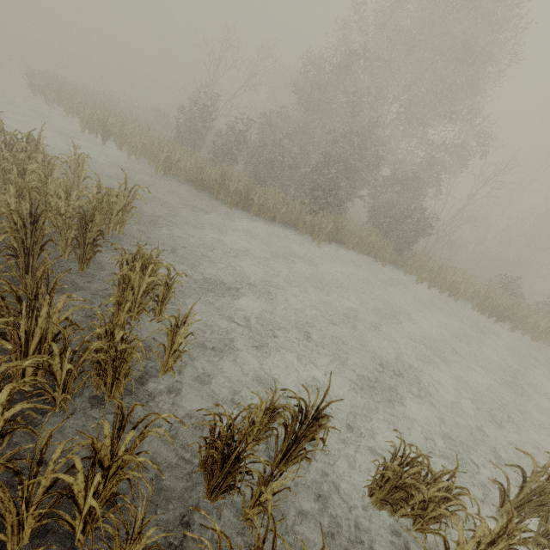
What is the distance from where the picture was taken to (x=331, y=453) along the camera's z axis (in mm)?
4863

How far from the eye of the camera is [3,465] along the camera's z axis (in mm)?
1970

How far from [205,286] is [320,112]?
20.2m

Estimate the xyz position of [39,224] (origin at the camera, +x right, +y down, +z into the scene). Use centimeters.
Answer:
(-406, -87, 475)

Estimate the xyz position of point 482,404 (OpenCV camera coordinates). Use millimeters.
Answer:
(6344, 3954, 8406)

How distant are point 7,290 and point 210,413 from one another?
105 inches

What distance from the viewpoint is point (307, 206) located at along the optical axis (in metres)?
19.2

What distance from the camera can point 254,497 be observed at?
10.6 ft

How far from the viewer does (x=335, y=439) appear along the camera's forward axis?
16.9 ft

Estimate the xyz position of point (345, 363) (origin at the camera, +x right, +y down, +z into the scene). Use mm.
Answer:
(1894, 2382, 7438)

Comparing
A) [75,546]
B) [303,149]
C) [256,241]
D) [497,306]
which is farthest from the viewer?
[303,149]

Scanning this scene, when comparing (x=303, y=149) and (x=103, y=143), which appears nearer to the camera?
(x=103, y=143)

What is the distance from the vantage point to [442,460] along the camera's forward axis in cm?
578

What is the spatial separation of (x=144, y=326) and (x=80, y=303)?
51.7 inches

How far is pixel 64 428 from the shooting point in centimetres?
356

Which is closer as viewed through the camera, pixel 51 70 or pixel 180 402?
pixel 180 402

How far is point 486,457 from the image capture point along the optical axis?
6395 mm

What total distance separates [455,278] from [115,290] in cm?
1929

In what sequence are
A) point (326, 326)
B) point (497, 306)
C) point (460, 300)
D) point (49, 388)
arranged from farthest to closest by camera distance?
point (460, 300)
point (497, 306)
point (326, 326)
point (49, 388)

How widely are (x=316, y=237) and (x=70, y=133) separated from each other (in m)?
16.6

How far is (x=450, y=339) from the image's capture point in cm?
1212

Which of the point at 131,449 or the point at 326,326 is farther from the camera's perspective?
the point at 326,326

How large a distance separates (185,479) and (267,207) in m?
14.6
